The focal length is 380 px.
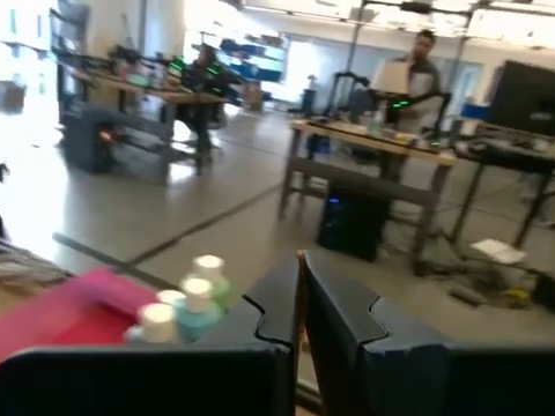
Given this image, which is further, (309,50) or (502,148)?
(309,50)

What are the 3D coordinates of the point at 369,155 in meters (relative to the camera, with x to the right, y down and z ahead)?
(0.864, -0.497, 3.563)

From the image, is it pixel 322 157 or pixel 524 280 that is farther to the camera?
pixel 322 157

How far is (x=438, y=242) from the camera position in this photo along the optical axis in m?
3.21

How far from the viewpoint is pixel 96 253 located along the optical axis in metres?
2.27

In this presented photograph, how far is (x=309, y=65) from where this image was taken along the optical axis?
483.8 cm

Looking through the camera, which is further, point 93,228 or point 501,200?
point 501,200

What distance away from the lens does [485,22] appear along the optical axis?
3.88m

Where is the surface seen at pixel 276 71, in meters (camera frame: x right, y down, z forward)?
(-0.010, -1.814, 4.965)

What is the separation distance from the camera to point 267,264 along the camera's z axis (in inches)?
99.11

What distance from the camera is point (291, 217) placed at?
3358mm

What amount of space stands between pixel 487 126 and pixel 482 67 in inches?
73.35

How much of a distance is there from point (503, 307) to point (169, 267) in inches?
86.64

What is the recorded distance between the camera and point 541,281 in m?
2.68

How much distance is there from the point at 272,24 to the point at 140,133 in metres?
2.35

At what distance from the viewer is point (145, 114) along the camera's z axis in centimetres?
364.4

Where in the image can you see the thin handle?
[303,291]

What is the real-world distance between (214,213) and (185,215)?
256mm
